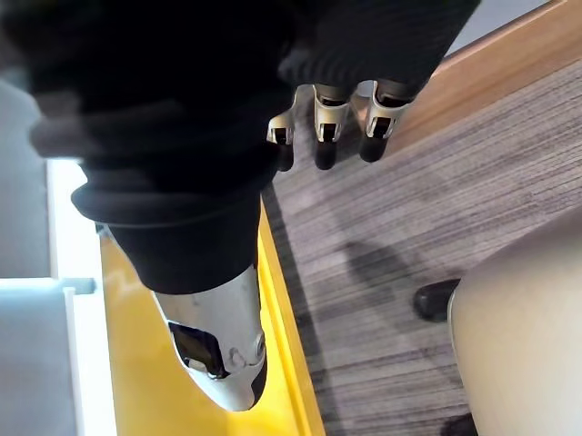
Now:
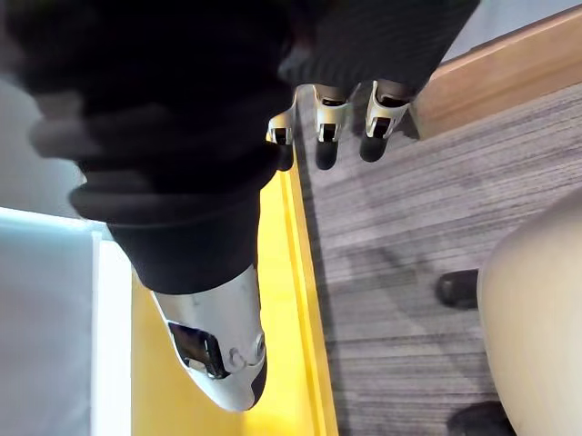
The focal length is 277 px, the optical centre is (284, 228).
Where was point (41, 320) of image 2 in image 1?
[18, 390]
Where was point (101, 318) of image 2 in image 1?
[82, 378]
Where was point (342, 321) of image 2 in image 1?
[329, 347]
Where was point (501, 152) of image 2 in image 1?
[453, 165]
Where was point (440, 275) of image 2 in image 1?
[415, 290]
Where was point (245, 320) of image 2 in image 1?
on the gripper
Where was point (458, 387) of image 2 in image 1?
[449, 400]
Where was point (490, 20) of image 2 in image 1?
hidden
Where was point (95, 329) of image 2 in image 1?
[77, 390]
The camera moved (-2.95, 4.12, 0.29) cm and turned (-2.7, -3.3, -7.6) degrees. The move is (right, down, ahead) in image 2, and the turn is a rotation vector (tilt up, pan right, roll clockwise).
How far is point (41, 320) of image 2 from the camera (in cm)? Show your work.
In image 1: (18, 390)
Lens distortion: too large to triangulate
Estimated depth ≈ 73.6 cm
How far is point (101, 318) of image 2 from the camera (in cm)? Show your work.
In image 1: (82, 378)
Lens distortion: small
With the camera's turn undone = (82, 378) rotated by (2.7, 3.3, 7.6) degrees = (93, 331)
Disparity in y = 331 − 318 = 13 px
Pixels from centre = 331 − 228 = 103 px
Depth = (focal length × move down − pixels from centre × move ahead) / disparity = (277 × 4.12 − 103 × 0.29) / 13 = (1141.24 − 29.87) / 13 = 1111.37 / 13 = 85.5 cm
